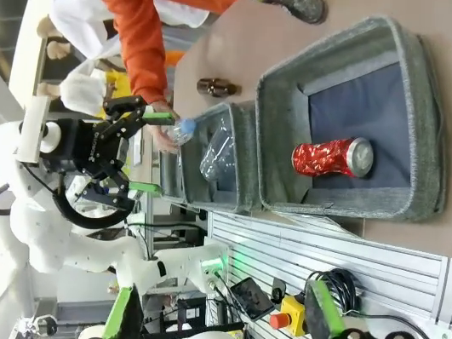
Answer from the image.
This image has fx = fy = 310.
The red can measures 4.6cm across.
